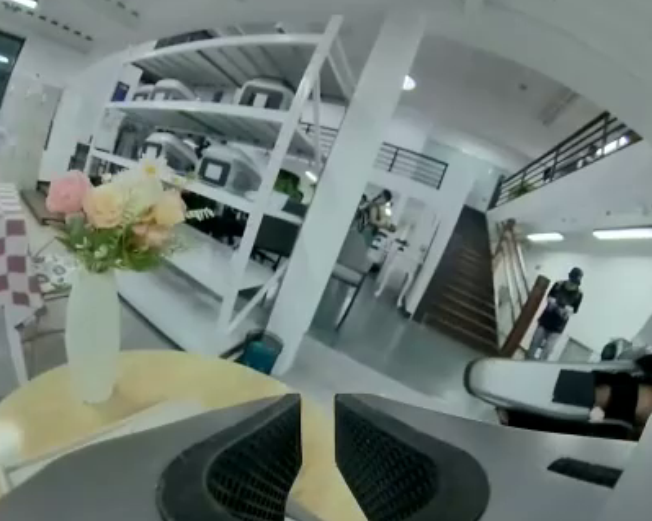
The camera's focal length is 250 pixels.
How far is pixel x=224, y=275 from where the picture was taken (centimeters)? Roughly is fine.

About 127 cm.

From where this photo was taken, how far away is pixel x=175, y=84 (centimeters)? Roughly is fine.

Pixel x=175, y=84 sits about 137 cm away.

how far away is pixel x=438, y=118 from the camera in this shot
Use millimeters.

Depth: 6213 mm.

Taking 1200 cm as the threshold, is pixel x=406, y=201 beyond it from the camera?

no

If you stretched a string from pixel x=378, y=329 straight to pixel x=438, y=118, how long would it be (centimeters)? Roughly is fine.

It comes to 663 cm.

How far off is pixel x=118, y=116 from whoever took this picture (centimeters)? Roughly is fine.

355 cm from the camera.

